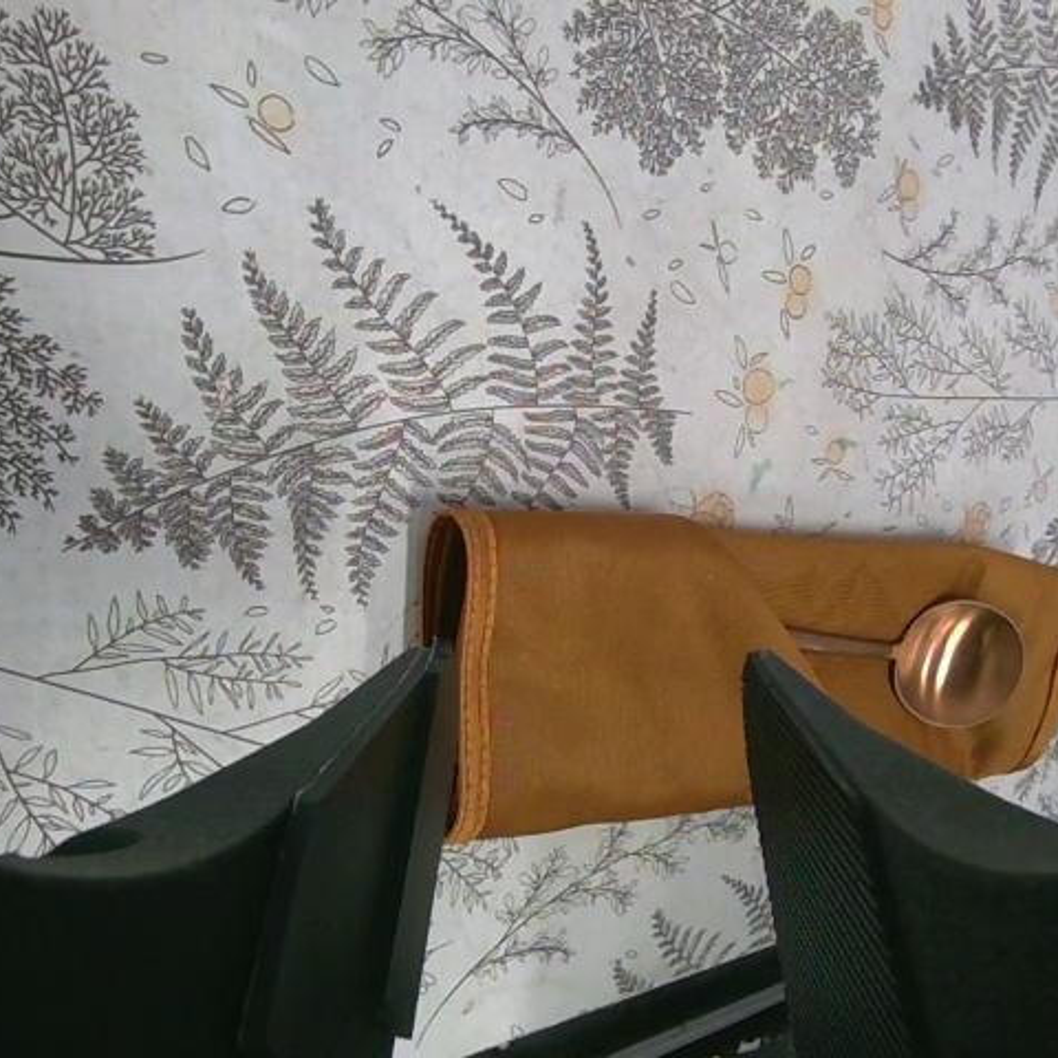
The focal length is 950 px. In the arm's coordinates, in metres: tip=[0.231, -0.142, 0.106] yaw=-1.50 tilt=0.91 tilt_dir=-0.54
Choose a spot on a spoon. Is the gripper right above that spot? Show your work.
Spoon: at (955, 655)
Spot straight below the gripper: (356, 562)
Error right in the image ≈ 0.214 m
Error up in the image ≈ -0.055 m
Image right, in the arm's axes = (cos(yaw), sin(yaw)) = (cos(-1.50), sin(-1.50)) = (0.071, -0.997)
Image up, in the arm's axes = (-sin(yaw), cos(yaw)) = (0.997, 0.071)
Move = error right * image right + error up * image up = 0.214 * (0.071, -0.997) + (-0.055) * (0.997, 0.071) = (-0.040, -0.217) m
New position = tip + move = (0.231, -0.142) + (-0.040, -0.217) = (0.191, -0.359) m
Distance to move = sqrt((-0.040)^2 + (-0.217)^2) = 0.221 m
Lined up (within 0.02 m)? 0.221 >= 0.02, so no
